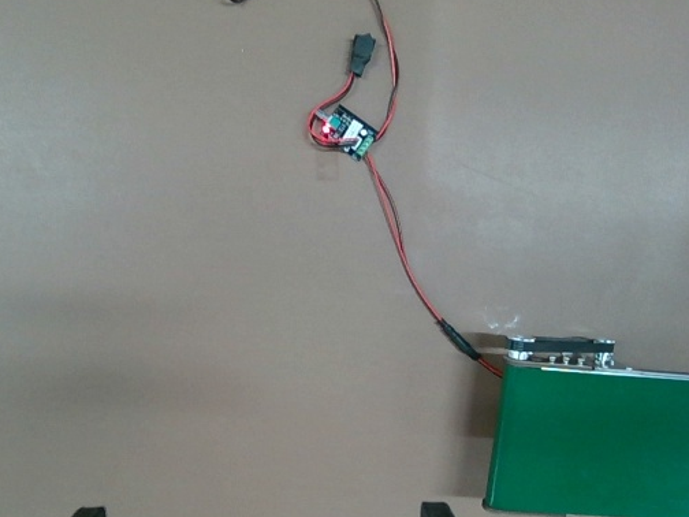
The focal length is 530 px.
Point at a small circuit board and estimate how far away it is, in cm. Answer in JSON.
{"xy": [349, 129], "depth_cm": 52.8}
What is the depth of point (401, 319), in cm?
56.9
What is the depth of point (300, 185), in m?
0.55
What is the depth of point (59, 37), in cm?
51.9
